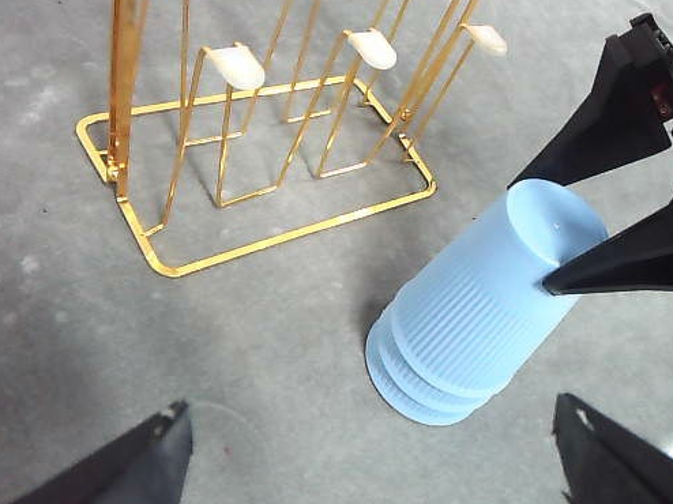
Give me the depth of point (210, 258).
It's 0.395 m away.
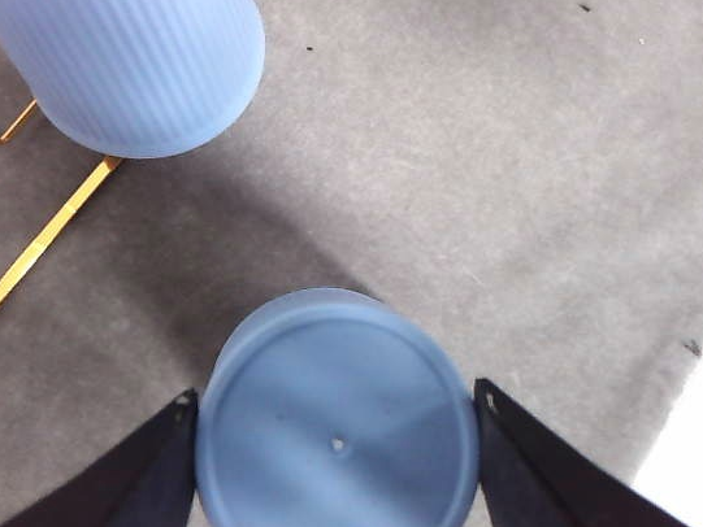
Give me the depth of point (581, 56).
It's 0.274 m away.
